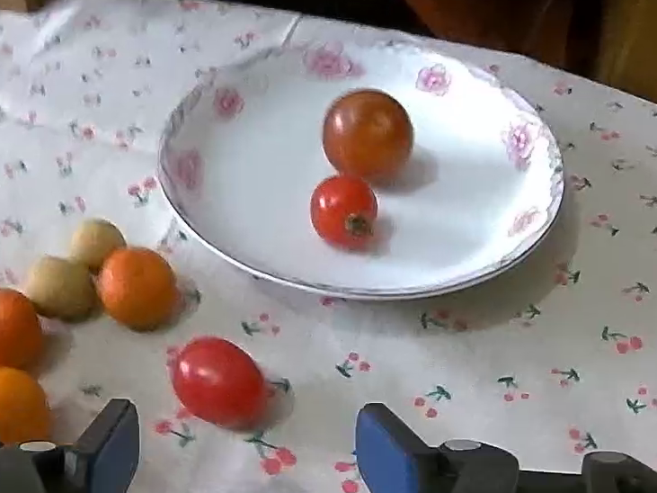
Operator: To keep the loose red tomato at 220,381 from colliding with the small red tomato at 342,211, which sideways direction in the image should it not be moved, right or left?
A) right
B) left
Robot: A)
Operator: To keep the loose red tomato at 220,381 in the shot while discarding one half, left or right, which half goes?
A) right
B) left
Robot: A)
